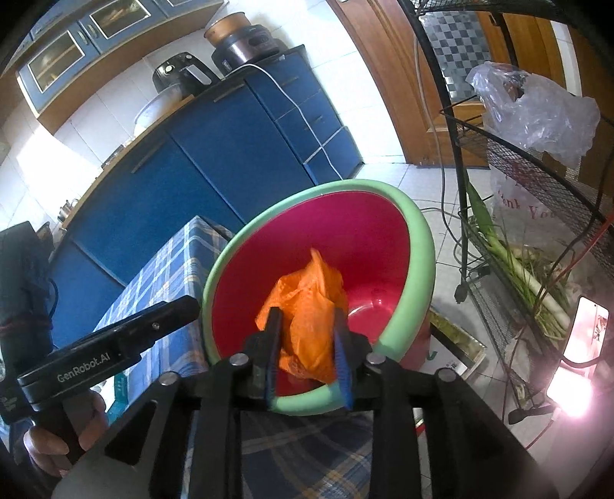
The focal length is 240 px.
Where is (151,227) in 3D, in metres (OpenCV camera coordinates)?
(-0.495, -0.085, 0.648)

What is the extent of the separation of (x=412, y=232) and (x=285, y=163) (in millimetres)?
901

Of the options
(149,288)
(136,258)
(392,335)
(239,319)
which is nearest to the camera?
(392,335)

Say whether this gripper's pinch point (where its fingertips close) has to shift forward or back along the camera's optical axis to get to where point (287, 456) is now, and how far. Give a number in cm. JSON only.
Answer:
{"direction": "forward", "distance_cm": 3.2}

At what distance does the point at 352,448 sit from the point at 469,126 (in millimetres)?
406

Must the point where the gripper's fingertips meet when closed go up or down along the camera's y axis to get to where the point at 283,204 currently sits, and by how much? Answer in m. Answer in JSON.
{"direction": "up", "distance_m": 0.101}

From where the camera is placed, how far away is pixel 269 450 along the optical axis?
0.507 feet

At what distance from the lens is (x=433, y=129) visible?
350 mm

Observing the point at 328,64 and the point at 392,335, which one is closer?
the point at 392,335

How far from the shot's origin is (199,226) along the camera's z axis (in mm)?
390

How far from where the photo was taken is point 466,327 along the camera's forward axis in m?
0.497

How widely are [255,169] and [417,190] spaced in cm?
70.8

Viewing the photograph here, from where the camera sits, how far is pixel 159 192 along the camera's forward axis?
641mm

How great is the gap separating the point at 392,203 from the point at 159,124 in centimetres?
75.6

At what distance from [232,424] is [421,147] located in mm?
1172

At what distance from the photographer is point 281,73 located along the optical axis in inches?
32.12

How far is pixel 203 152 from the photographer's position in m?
0.712

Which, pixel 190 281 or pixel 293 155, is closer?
pixel 190 281

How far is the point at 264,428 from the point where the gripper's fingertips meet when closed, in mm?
144

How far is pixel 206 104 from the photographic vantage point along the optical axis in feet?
2.166

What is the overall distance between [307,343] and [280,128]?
0.980m

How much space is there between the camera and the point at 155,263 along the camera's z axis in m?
0.390

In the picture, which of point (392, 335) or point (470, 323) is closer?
point (392, 335)

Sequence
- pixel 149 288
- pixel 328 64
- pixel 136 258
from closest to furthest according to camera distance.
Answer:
1. pixel 149 288
2. pixel 136 258
3. pixel 328 64

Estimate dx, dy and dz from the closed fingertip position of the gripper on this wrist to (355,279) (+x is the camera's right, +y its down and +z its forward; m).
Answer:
(0.083, 0.005, 0.250)

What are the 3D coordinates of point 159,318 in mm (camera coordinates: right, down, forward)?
(-90, 40, 122)

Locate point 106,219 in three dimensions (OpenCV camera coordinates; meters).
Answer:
(-0.610, -0.107, 0.533)
